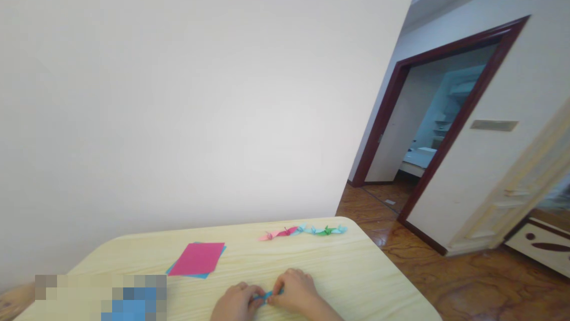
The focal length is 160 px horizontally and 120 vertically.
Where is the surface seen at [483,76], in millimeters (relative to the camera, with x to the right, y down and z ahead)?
(1404, -792, 1021)

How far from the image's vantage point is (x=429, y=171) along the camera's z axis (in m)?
1.343

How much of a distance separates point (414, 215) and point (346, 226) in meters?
1.342

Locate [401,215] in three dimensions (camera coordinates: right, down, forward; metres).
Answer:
(1.206, 0.747, 1.567)

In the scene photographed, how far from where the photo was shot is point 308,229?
1.789 feet

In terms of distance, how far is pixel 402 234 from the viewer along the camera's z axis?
4.435 feet

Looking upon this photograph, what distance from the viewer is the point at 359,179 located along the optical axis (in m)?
2.350

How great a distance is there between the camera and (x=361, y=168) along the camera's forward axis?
2261mm

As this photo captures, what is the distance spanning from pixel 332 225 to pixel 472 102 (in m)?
1.607

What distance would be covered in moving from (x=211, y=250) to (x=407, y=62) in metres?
2.572

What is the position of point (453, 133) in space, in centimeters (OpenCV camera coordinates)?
(135.3, -29.0, 118.6)

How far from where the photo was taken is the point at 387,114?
1934mm

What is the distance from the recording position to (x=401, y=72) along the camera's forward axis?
1.677 metres

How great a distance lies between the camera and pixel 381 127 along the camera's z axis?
198.6cm

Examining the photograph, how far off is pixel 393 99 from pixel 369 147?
81.4 cm

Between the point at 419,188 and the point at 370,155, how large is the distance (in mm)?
865

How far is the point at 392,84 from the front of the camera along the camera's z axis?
5.685ft
